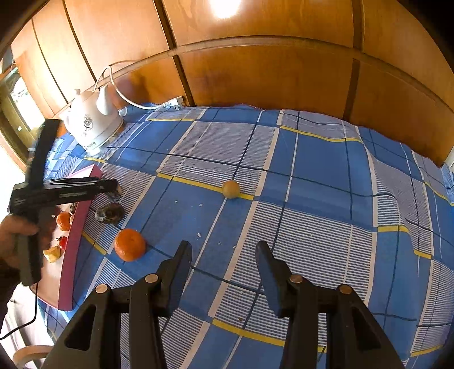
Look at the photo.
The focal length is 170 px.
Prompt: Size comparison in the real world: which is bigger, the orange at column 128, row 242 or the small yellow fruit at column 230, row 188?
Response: orange

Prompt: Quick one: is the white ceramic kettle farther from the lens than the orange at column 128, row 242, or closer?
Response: farther

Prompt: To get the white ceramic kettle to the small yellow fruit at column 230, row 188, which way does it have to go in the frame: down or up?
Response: down

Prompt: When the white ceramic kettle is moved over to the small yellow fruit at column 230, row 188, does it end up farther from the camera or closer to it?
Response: closer

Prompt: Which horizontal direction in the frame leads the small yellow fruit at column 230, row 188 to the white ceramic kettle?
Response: left

